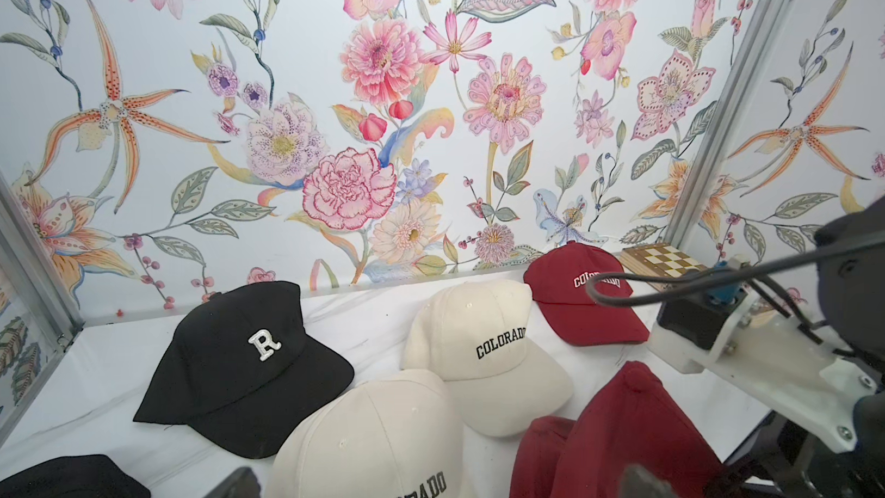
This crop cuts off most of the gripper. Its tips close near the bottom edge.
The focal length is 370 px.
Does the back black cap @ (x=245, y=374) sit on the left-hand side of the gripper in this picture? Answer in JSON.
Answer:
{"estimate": true}
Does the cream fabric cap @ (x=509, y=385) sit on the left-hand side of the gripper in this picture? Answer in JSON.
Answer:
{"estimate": false}
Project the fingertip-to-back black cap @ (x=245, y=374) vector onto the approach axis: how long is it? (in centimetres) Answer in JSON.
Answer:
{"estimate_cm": 27.4}
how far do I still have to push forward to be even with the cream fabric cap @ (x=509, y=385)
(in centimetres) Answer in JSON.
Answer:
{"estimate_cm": 29.8}
